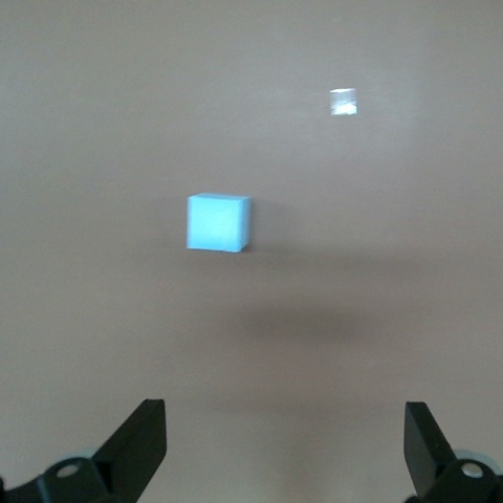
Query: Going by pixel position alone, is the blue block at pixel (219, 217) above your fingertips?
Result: yes
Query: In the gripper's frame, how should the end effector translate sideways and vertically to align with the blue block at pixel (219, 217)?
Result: left: 9.8 centimetres; up: 8.0 centimetres
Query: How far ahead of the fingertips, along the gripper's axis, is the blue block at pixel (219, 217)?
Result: roughly 31.5 centimetres
